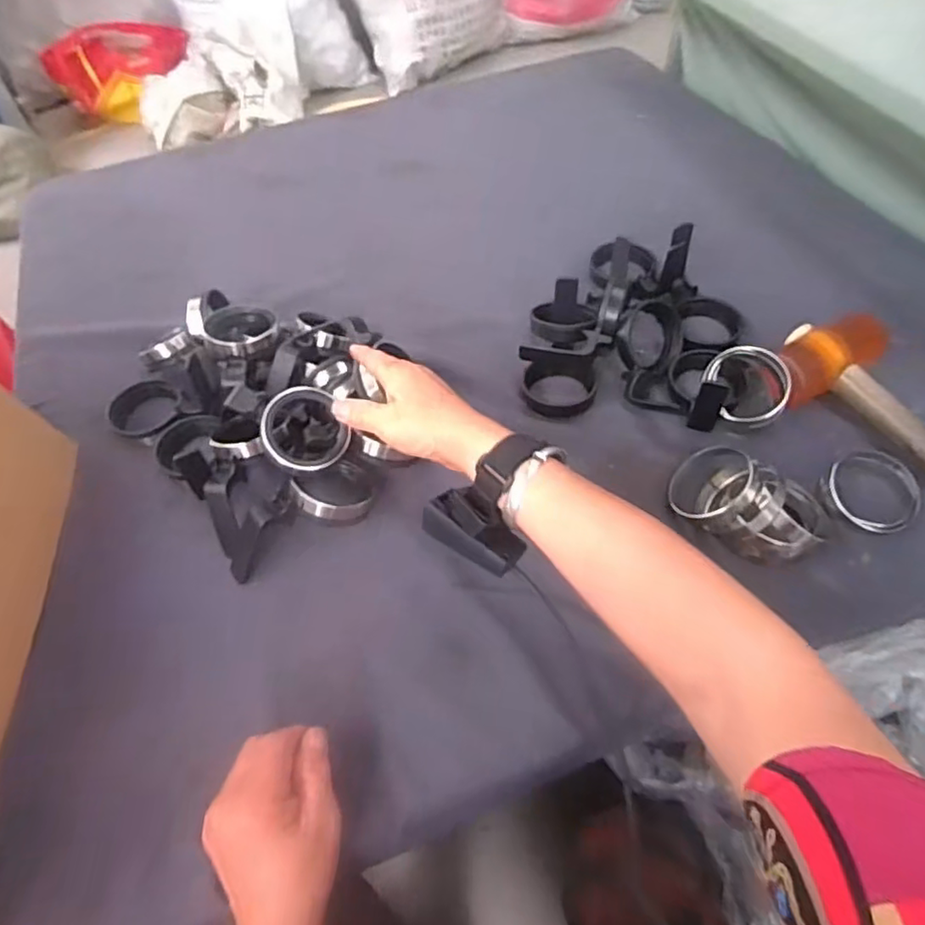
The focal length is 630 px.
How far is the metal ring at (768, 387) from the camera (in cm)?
55.4
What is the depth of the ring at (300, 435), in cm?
51.7
